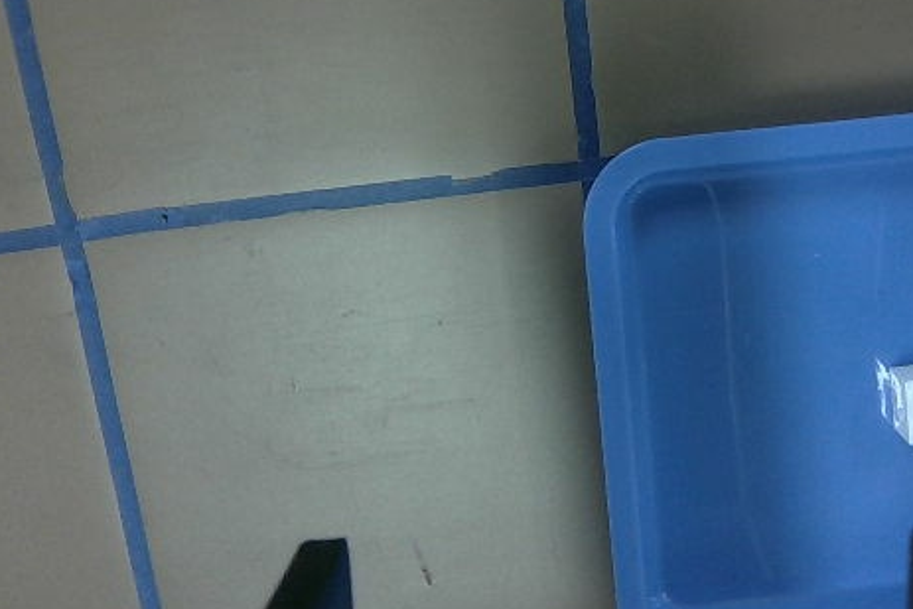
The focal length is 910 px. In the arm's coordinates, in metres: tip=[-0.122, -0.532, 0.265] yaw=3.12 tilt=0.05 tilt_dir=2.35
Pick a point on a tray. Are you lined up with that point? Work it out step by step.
Tray: pixel (775, 261)
Where the gripper would land: (560, 262)
Offset right in the picture ≈ 0.102 m
Offset up in the picture ≈ -0.001 m
Picture right, in the arm's axes = (cos(yaw), sin(yaw)) = (cos(3.12), sin(3.12)) = (-1.000, 0.022)
Picture up, in the arm's axes = (-sin(yaw), cos(yaw)) = (-0.022, -1.000)
Move = offset right · picture right + offset up · picture up = 0.102 · (-1.000, 0.022) + (-0.001) · (-0.022, -1.000) = (-0.102, 0.003) m
Target = tip + move = (-0.122, -0.532) + (-0.102, 0.003) = (-0.224, -0.529) m
Distance to move = √((-0.102)² + 0.003²) = 0.102 m
Lined up (within 0.02 m)? 0.102 ≥ 0.02, so no
